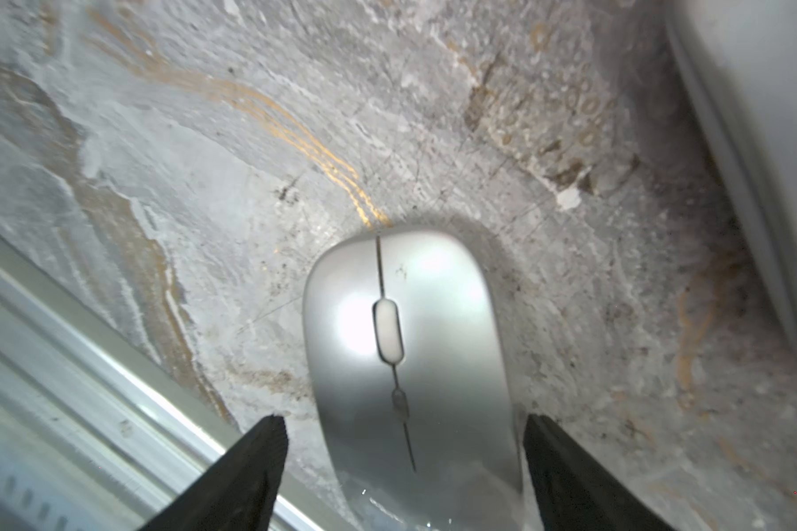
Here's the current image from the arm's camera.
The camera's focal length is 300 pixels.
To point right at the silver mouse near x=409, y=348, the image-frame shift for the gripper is up.
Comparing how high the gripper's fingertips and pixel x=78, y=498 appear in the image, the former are higher.
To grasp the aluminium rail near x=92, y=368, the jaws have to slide left.
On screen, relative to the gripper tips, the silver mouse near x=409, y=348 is higher.
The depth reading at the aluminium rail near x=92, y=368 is 132 millimetres.
